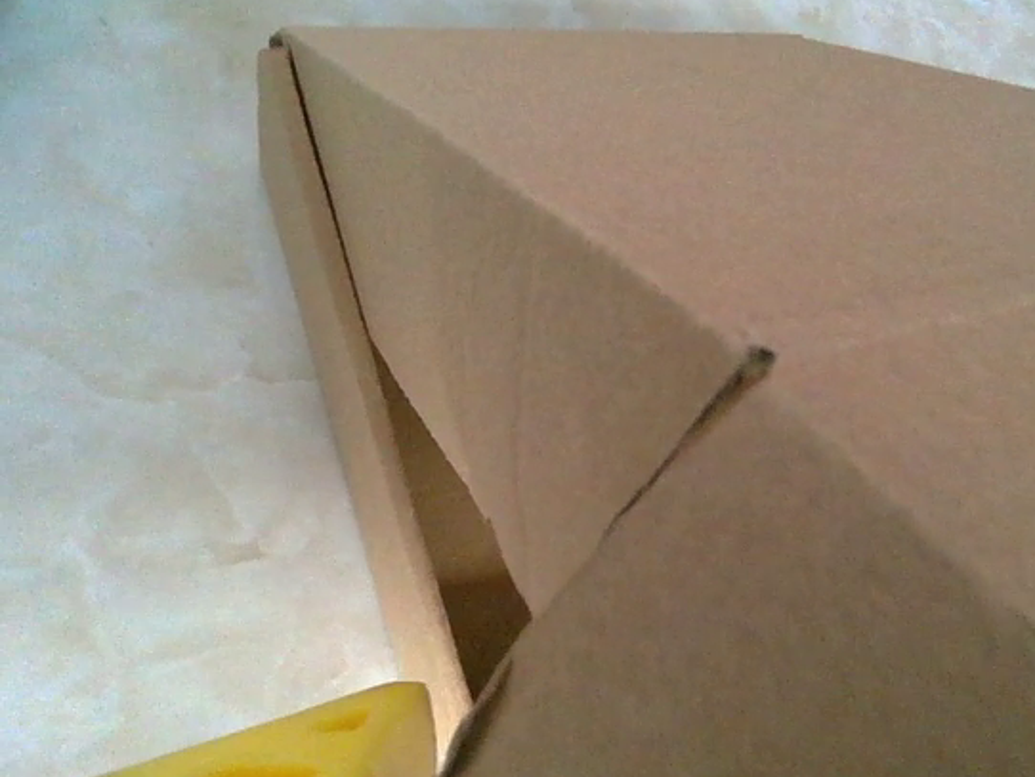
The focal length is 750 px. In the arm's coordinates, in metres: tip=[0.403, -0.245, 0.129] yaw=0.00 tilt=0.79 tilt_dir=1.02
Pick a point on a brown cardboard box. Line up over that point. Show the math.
Brown cardboard box: at (804, 352)
Going straight down, the gripper lands at: (410, 662)
Gap right in the image ≈ -0.005 m (measured in the arm's xy plane; from this camera angle, the point appears right of the landing spot)
Gap up in the image ≈ 0.035 m
Image right, in the arm's axes = (cos(yaw), sin(yaw)) = (cos(0.00), sin(0.00)) = (1.000, 0.000)
Image up, in the arm's axes = (-sin(yaw), cos(yaw)) = (0.000, 1.000)
Move = gap right × image right + gap up × image up = -0.005 × (1.000, 0.000) + 0.035 × (0.000, 1.000) = (-0.005, 0.035) m
Goal = tip + move = (0.403, -0.245) + (-0.005, 0.035) = (0.398, -0.210) m
Length of the move = √((-0.005)² + 0.035²) = 0.035 m
Already lined up (within 0.02 m)? 0.035 ≥ 0.02, so no
